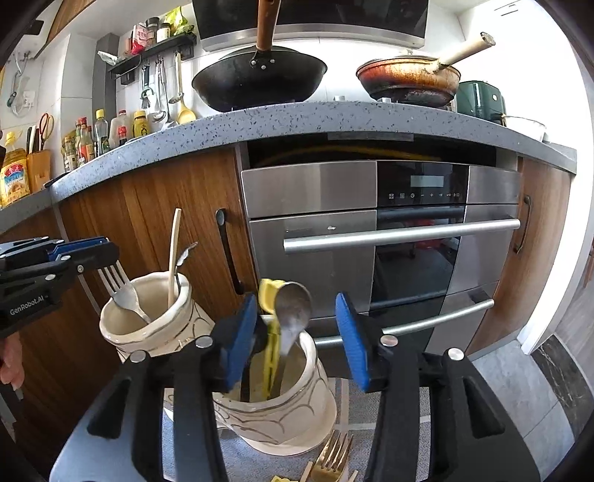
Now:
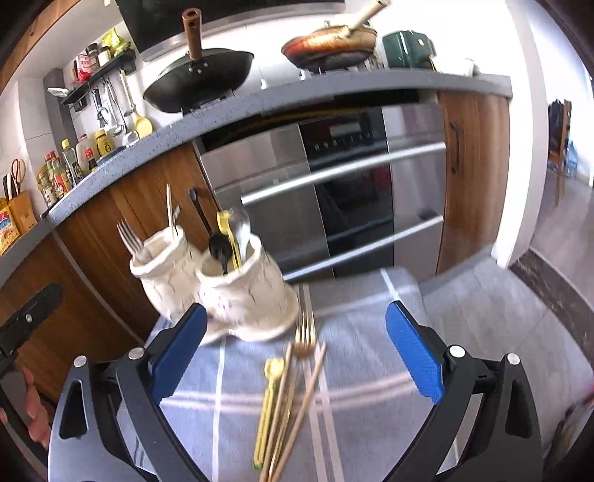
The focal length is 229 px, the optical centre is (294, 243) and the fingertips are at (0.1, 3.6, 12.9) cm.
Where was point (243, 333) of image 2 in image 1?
[251, 442]
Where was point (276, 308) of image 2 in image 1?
[309, 430]
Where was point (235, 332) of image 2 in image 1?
[240, 436]
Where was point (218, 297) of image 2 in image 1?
[227, 415]
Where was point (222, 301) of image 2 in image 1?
[231, 419]
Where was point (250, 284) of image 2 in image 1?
[285, 412]
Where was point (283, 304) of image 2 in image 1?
[317, 425]
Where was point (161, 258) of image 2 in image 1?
[144, 333]
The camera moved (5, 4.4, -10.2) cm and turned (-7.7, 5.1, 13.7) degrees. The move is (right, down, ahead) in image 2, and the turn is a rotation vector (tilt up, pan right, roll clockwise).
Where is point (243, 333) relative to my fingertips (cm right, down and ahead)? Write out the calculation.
In image 1: (251, 442)
Lens distortion: too large to triangulate
Depth ≈ 26.5 cm
Right of the camera ≈ -6.3 cm
Down from the camera ≈ 11.3 cm
From the fingertips = (right, down, depth) - fingertips = (-6.3, 11.3, 26.5) - (0.1, 3.6, 12.9) = (-6.4, 7.7, 13.6) cm
Would the fingertips close on that exact spot? no
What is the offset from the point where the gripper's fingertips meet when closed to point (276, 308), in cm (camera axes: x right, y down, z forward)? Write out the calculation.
In image 1: (309, 430)
Lens distortion: too large to triangulate
Depth ≈ 25.3 cm
Right of the camera ≈ -2.0 cm
Down from the camera ≈ 7.4 cm
From the fingertips = (right, down, depth) - fingertips = (-2.0, 7.4, 25.3) - (0.1, 3.6, 12.9) = (-2.1, 3.8, 12.4) cm
Would the fingertips close on that exact spot? no
